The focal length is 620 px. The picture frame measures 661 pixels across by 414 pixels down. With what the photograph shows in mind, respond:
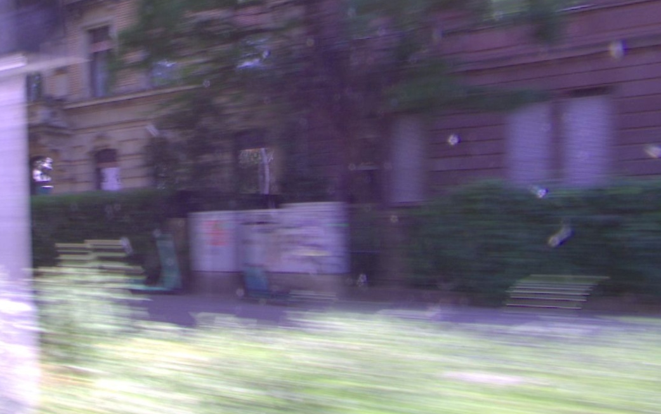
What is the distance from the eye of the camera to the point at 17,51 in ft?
9.19

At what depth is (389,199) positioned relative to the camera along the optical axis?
623 inches

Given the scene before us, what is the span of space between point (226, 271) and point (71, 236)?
3749 mm

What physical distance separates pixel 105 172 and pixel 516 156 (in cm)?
1243

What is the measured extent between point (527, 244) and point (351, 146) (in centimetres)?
348

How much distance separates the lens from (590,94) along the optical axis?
48.0 ft

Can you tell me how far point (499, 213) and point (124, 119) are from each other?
13450 millimetres

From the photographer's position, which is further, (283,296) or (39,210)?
(39,210)

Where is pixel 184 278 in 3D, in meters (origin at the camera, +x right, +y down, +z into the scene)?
(-2.64, 1.24, 10.98)

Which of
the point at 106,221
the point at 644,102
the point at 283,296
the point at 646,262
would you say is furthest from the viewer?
the point at 644,102

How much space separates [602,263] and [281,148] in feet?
30.2

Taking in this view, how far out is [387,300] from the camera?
9.56 m

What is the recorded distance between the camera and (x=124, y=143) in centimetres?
1903

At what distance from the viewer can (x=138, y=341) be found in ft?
23.2

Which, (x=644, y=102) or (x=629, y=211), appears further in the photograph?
(x=644, y=102)

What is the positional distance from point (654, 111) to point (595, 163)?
1414 mm

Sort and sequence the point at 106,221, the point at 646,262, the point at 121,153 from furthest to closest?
1. the point at 121,153
2. the point at 106,221
3. the point at 646,262

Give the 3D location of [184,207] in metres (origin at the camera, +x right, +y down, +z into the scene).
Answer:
(-2.77, 0.00, 11.57)

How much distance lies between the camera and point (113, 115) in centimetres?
1915

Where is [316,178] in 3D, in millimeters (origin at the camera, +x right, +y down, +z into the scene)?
(-365, -618, 14594)

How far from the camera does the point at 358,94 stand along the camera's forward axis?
35.2ft

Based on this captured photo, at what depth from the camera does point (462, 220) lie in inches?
365
